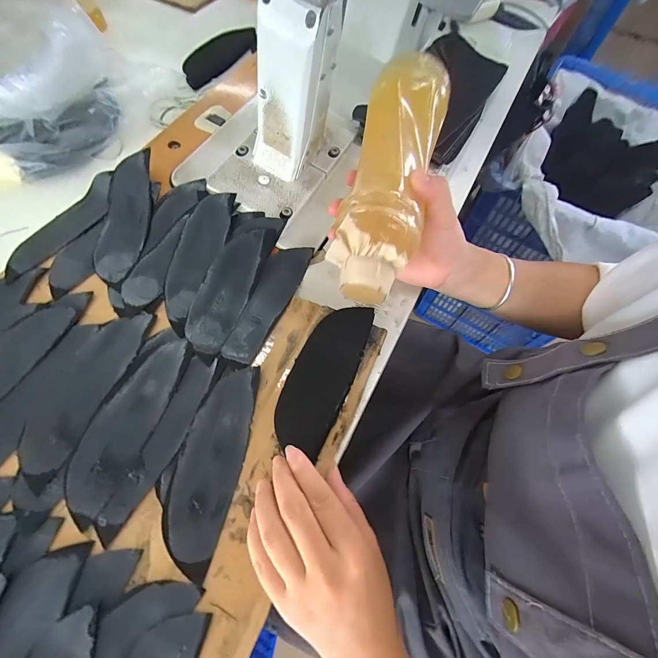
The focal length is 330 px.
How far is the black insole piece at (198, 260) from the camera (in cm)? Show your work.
Edges: (233, 194), (172, 326)
Physical span ~ 14.2 cm
Apparent span = sqrt((233 - 172)**2 + (326 - 194)**2) = 145 px
Depth = focal length * physical span / apparent span = 330 * 14.2 / 145 = 32.3 cm
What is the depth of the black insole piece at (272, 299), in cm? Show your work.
Edges: (295, 248), (236, 362)
Physical span ~ 12.5 cm
Apparent span = sqrt((295 - 236)**2 + (362 - 248)**2) = 128 px
Depth = focal length * physical span / apparent span = 330 * 12.5 / 128 = 32.2 cm
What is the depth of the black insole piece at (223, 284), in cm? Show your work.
Edges: (260, 228), (196, 351)
Physical span ~ 13.4 cm
Apparent span = sqrt((260 - 196)**2 + (351 - 228)**2) = 139 px
Depth = focal length * physical span / apparent span = 330 * 13.4 / 139 = 31.8 cm
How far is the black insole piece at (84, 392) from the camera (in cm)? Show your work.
Edges: (145, 314), (31, 489)
Physical span ~ 17.2 cm
Apparent span = sqrt((145 - 31)**2 + (489 - 314)**2) = 209 px
Depth = focal length * physical span / apparent span = 330 * 17.2 / 209 = 27.2 cm
